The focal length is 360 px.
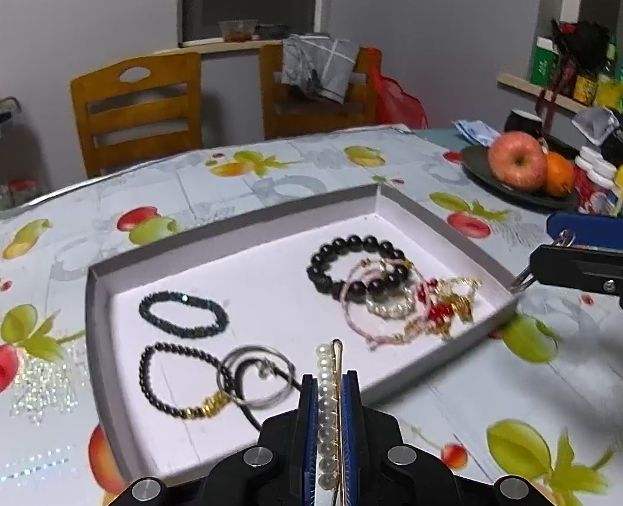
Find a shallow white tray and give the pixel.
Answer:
(236, 252)

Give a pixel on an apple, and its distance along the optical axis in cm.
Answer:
(517, 159), 42.1 cm

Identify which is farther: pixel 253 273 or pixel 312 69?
pixel 312 69

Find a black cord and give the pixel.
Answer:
(255, 377)

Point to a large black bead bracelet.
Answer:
[355,256]

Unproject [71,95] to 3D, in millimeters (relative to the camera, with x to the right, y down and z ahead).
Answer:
(-726, -500, 854)

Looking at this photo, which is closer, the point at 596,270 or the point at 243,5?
the point at 596,270

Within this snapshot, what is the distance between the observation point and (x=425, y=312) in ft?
0.855

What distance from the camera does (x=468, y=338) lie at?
0.222 meters

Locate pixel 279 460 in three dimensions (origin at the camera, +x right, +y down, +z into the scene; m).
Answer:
(-0.008, 0.047, 0.073)

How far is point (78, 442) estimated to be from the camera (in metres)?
0.169

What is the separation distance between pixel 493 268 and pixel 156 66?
1.079m

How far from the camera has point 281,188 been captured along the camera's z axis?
1.447 feet

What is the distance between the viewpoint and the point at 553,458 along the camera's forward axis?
164mm

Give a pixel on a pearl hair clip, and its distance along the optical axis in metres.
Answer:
[329, 409], 0.115 metres

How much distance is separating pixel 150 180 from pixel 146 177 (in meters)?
0.015

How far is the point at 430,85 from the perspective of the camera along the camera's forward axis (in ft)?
4.088

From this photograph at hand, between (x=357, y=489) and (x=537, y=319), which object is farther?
(x=537, y=319)

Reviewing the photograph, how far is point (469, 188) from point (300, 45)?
0.857 m

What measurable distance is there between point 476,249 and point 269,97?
100.0 centimetres

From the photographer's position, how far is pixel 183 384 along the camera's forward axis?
21.0 cm

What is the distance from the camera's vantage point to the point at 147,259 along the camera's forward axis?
0.920ft
